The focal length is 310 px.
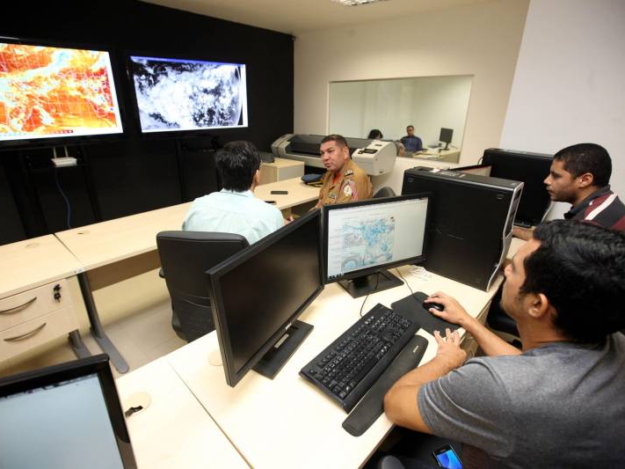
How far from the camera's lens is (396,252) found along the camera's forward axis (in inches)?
57.7

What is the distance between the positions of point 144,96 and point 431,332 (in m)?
3.45

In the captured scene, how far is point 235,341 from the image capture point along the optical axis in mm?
818

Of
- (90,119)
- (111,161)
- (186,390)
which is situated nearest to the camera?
(186,390)

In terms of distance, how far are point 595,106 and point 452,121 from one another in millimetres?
4113

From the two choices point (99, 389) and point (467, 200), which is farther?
point (467, 200)

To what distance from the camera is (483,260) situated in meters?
1.46

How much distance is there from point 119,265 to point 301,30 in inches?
167

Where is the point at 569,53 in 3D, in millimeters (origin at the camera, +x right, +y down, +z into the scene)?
(1691, -1195, 2132)

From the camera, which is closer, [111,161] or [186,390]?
[186,390]

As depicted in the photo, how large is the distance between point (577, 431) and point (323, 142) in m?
2.37

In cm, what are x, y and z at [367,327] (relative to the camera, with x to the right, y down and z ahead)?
(20, 34, 115)

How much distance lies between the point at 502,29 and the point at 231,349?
13.2 feet

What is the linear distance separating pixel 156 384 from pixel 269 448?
1.34 ft

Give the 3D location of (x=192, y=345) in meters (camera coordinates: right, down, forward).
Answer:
(-0.43, 0.39, 1.10)

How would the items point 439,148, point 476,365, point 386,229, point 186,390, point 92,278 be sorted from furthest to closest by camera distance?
point 439,148 > point 92,278 > point 386,229 > point 186,390 > point 476,365

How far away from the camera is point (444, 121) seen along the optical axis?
609 centimetres

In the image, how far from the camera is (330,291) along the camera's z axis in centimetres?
143

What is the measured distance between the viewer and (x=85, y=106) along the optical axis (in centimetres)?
276

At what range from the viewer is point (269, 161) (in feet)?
14.9

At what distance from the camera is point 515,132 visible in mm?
2435

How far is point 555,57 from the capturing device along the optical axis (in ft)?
7.15

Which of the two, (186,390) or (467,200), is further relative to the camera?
(467,200)
